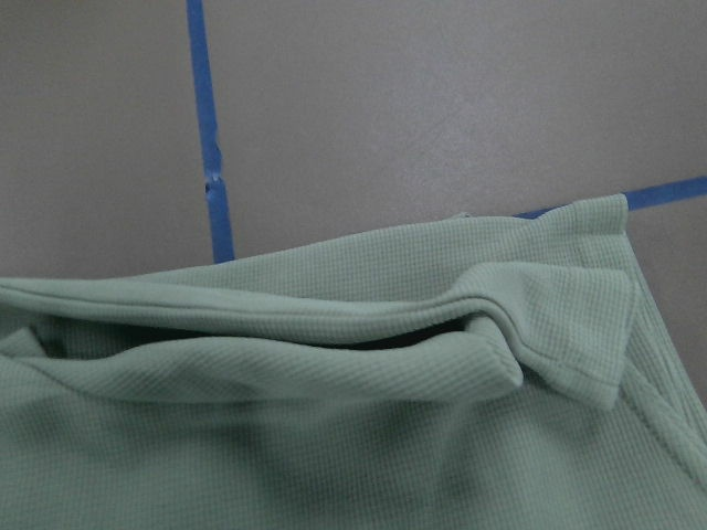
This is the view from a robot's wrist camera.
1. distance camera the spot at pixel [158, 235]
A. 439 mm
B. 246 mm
B. 246 mm
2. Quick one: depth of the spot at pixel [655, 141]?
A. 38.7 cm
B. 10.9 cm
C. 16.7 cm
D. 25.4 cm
D. 25.4 cm
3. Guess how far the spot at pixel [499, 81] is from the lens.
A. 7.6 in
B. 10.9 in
B. 10.9 in
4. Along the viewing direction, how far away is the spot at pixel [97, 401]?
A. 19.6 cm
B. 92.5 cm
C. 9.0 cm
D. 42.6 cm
A. 19.6 cm
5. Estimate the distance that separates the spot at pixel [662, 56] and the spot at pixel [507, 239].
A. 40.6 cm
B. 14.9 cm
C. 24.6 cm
B. 14.9 cm
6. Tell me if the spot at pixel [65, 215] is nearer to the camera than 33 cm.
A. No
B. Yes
B. Yes
